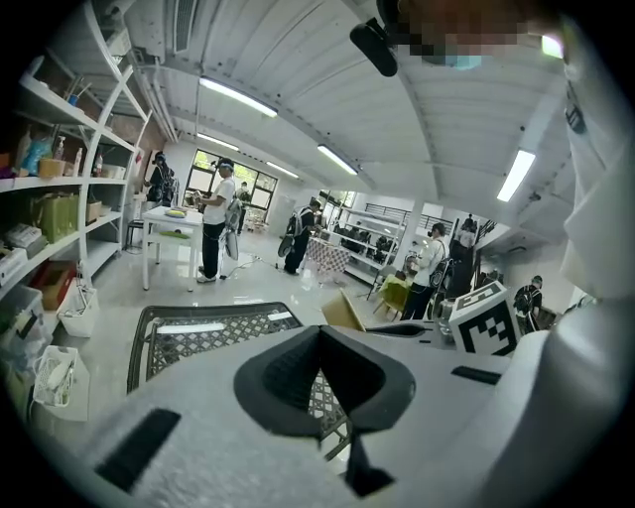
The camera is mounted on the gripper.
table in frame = YES
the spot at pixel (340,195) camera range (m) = 4.74
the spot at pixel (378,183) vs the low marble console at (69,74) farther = no low marble console visible
